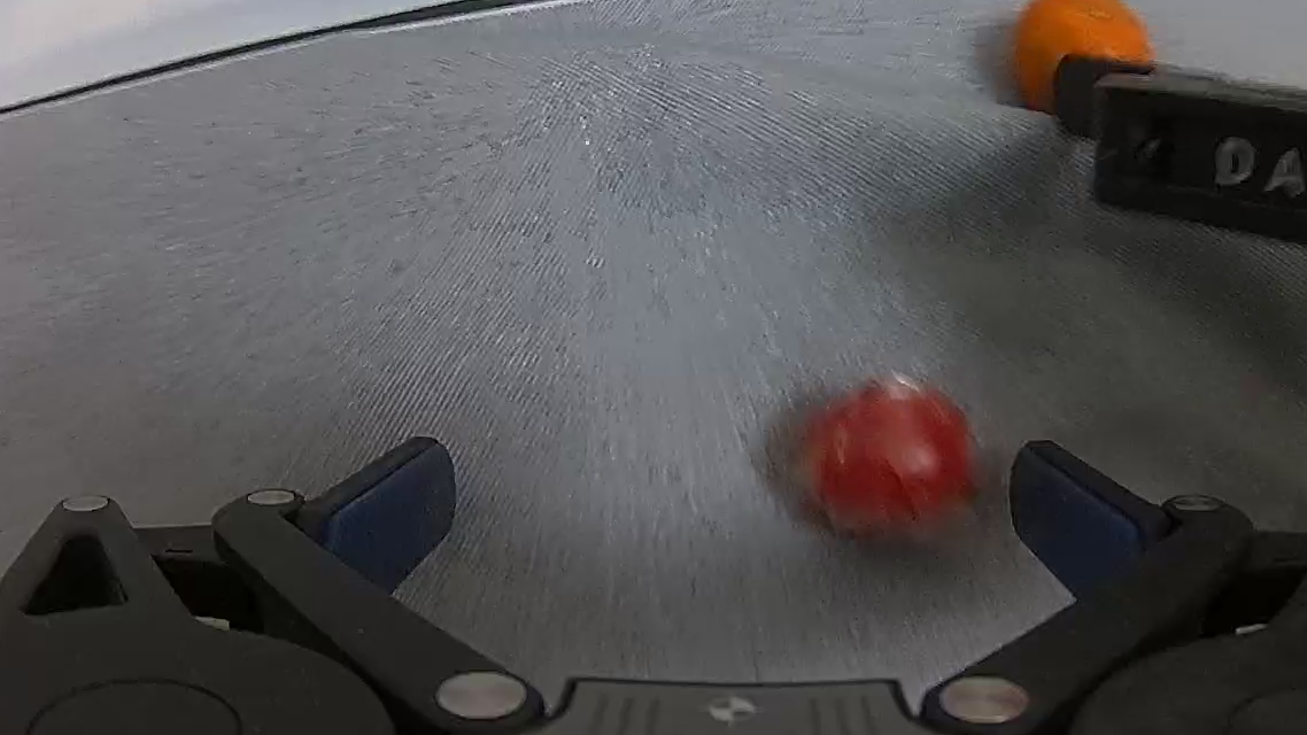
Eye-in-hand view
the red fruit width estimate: 0.03 meters
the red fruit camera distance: 0.14 meters
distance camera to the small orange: 0.19 meters
